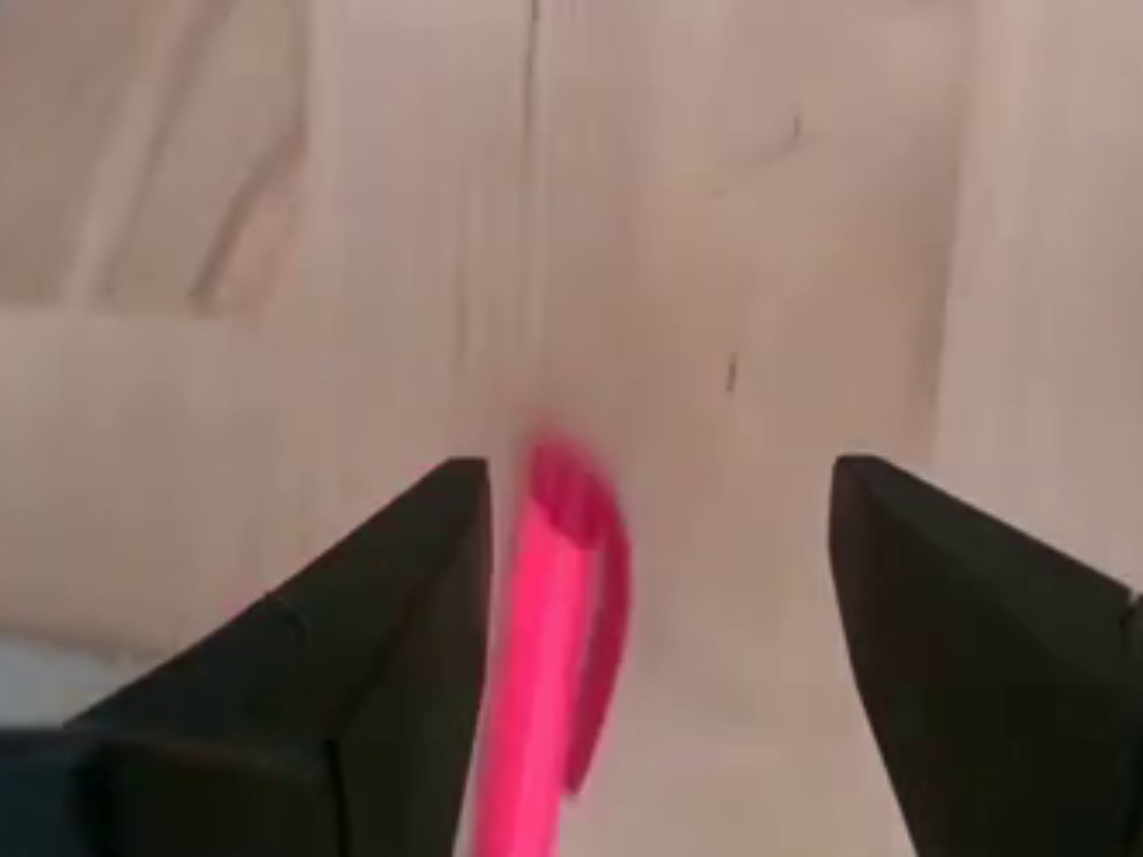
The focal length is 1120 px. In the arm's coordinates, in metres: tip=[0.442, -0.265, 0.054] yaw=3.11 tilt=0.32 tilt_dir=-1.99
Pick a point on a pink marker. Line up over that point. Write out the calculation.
Pink marker: pixel (554, 623)
Spot straight below the gripper: (593, 434)
Offset right in the picture ≈ -0.006 m
Offset up in the picture ≈ -0.026 m
Picture right, in the arm's axes = (cos(yaw), sin(yaw)) = (cos(3.11), sin(3.11)) = (-1.000, 0.032)
Picture up, in the arm's axes = (-sin(yaw), cos(yaw)) = (-0.032, -1.000)
Move = offset right × picture right + offset up × picture up = -0.006 × (-1.000, 0.032) + (-0.026) × (-0.032, -1.000) = (0.007, 0.026) m
New position = tip + move = (0.442, -0.265) + (0.007, 0.026) = (0.449, -0.239) m
Length of the move = √(0.007² + 0.026²) = 0.027 m
Lined up before the move (within 0.02 m)? 0.027 ≥ 0.02, so no
